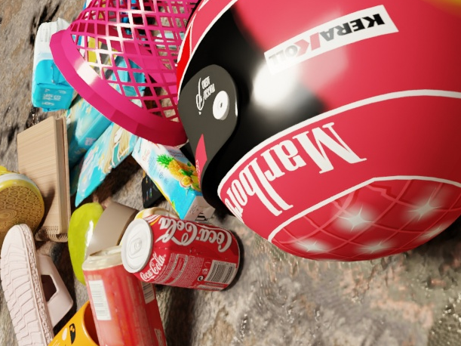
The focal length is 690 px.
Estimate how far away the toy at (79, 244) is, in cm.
88.2
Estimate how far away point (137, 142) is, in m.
0.860
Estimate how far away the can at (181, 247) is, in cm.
66.7
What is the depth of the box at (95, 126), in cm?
92.1
